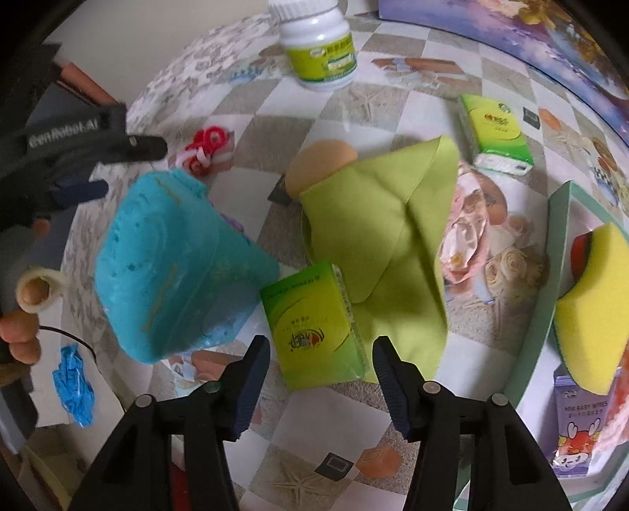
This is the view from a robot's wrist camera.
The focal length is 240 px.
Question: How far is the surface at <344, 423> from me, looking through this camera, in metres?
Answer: 0.136

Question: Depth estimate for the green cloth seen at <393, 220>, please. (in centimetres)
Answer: 11.8

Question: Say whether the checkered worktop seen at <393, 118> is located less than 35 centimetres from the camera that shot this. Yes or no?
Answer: Yes.

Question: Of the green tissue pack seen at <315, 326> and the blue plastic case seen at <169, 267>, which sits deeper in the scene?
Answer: green tissue pack

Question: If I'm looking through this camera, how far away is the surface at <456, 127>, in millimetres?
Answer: 141

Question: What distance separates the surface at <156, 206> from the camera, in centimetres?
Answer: 8.4

